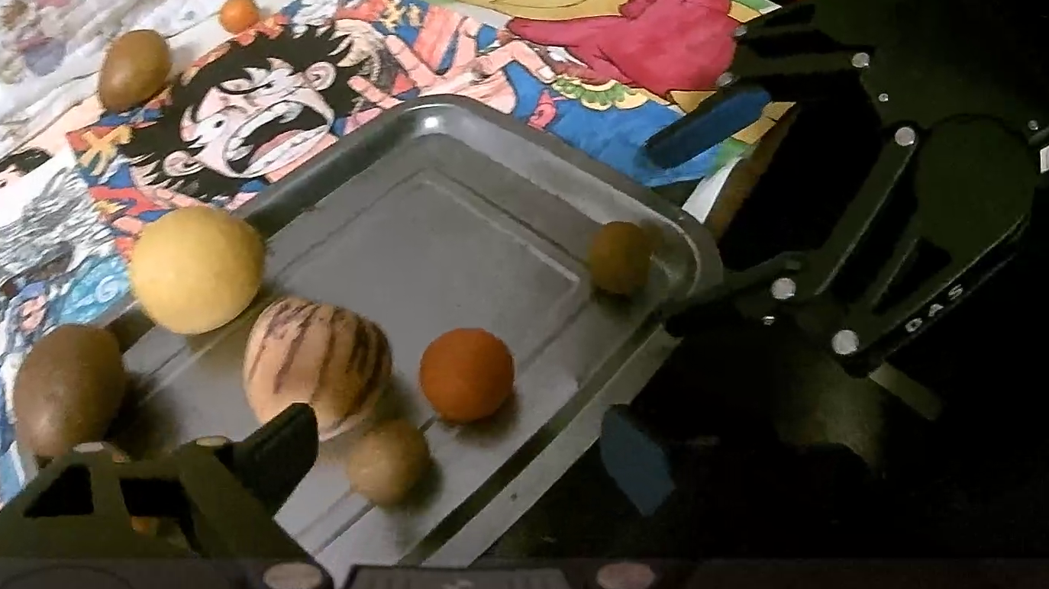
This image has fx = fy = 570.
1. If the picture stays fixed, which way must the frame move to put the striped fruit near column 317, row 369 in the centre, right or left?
left
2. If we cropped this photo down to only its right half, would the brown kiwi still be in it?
no
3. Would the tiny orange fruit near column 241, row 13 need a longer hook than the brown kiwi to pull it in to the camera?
yes
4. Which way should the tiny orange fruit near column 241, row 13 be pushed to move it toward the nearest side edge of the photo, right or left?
left
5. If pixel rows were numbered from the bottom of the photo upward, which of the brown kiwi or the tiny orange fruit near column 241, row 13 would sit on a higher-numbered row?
the tiny orange fruit
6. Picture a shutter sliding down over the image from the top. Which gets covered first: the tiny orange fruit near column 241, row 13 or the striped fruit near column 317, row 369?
the tiny orange fruit
